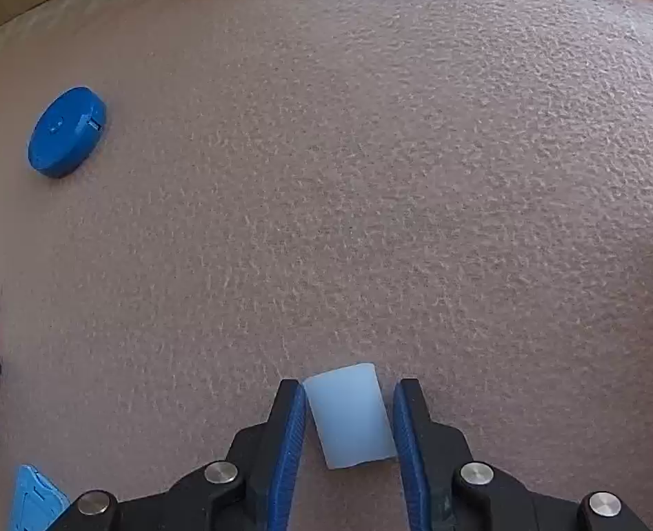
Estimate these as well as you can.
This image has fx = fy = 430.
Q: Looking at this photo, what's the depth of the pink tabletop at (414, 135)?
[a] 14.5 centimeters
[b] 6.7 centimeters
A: [a] 14.5 centimeters
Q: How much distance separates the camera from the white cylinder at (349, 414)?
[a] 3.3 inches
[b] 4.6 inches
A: [b] 4.6 inches
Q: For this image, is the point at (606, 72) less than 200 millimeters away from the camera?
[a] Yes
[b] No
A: [a] Yes
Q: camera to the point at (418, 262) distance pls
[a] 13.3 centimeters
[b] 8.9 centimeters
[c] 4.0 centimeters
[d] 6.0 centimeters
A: [a] 13.3 centimeters
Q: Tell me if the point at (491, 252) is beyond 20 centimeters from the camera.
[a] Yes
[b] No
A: [b] No
